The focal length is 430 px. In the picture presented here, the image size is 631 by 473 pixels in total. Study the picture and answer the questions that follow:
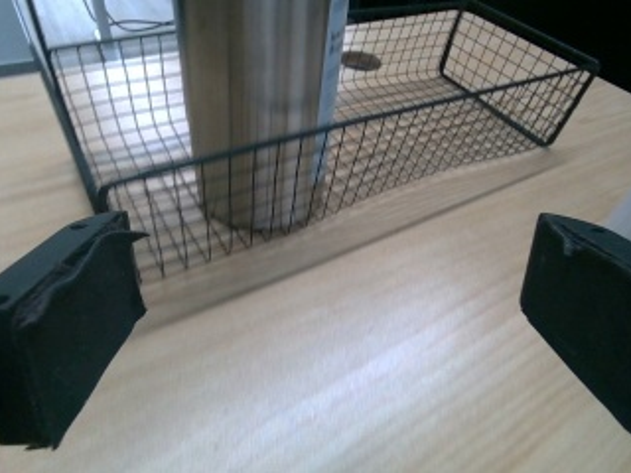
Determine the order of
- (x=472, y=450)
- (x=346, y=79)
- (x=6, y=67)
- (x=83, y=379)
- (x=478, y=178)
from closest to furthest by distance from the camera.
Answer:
(x=83, y=379) < (x=472, y=450) < (x=478, y=178) < (x=346, y=79) < (x=6, y=67)

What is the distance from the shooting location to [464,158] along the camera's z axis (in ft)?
1.174

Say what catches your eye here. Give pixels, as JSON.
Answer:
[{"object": "basket", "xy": [495, 93]}]

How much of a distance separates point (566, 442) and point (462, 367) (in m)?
0.056

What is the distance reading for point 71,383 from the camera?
70 mm

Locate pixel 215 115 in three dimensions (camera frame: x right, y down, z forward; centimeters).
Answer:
(-5.1, -6.2, 21.6)

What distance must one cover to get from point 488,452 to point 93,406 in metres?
0.182

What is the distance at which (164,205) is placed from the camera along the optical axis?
280 millimetres

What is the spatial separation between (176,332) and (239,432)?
62 millimetres

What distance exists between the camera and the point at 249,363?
214 millimetres

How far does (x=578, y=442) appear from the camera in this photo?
0.207m

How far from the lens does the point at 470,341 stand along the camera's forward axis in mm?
238

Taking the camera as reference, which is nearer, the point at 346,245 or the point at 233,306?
the point at 233,306

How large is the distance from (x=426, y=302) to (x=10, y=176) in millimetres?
287

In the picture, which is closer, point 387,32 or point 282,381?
point 282,381

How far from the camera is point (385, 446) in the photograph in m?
0.195

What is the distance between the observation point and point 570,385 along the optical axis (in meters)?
0.227

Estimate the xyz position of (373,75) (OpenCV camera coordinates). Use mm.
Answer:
(60, -166, 443)
